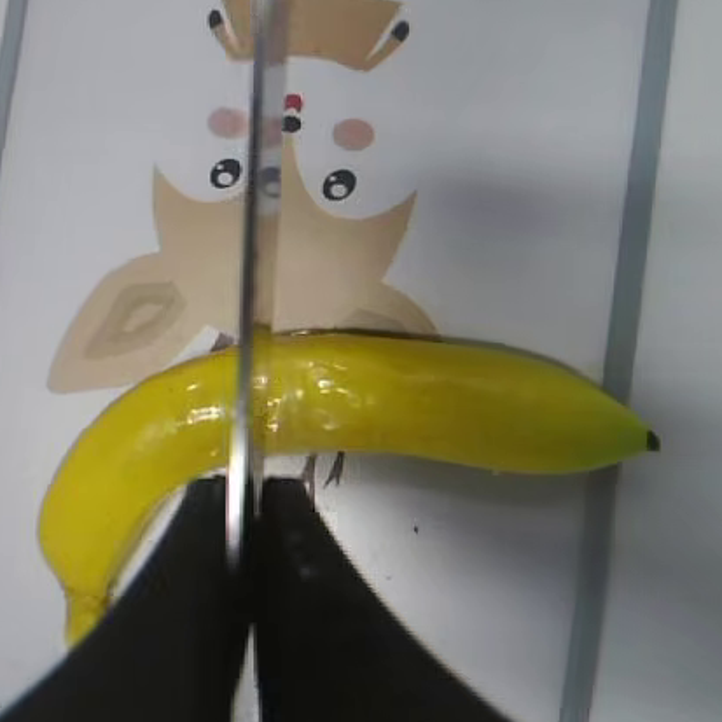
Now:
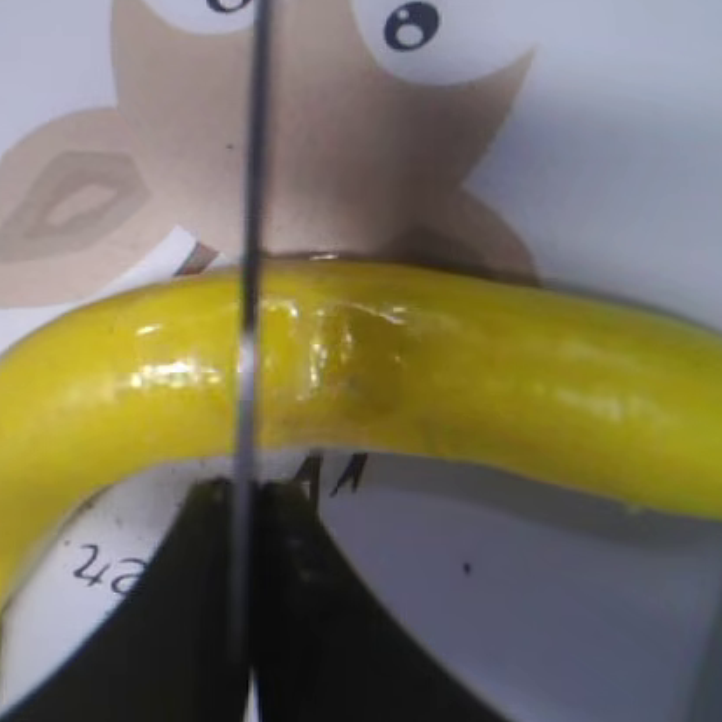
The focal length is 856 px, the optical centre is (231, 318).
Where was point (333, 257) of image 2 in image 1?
[305, 333]
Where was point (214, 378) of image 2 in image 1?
[234, 414]
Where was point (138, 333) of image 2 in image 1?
[188, 389]
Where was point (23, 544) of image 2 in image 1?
[125, 534]
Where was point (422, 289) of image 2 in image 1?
[357, 347]
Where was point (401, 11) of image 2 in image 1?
[331, 176]
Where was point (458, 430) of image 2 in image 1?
[386, 431]
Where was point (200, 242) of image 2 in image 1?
[222, 333]
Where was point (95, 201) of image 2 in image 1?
[151, 313]
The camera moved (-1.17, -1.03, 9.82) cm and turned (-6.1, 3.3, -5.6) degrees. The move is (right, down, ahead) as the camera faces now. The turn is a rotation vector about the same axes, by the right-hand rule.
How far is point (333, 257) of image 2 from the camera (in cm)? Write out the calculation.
Same point in image 1: (305, 333)
Lens distortion: small
Without the rotation = (305, 333) rotated by (6.1, -3.3, 5.6) degrees = (258, 247)
Parallax in x = 258 - 333 = -75 px
Pixels from centre = 258 - 231 = 27 px
Depth = (focal length · move right - pixels from centre · move ahead) / parallax = (856 · (-1.17) - 27 · 9.82) / (-75) = (-1001.52 - 265.14) / (-75) = -1266.66 / (-75) = 16.9 cm
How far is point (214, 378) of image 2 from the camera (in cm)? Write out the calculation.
Same point in image 1: (234, 414)
Lens distortion: small
Without the rotation = (234, 414) rotated by (6.1, -3.3, 5.6) degrees = (180, 320)
Parallax in y = 320 - 378 = -58 px
Pixels from centre = 320 - 318 = 2 px
Depth = (focal length · move down - pixels from centre · move ahead) / parallax = (856 · (-1.03) - 2 · 9.82) / (-58) = (-881.68 - 19.64) / (-58) = -901.32 / (-58) = 15.5 cm
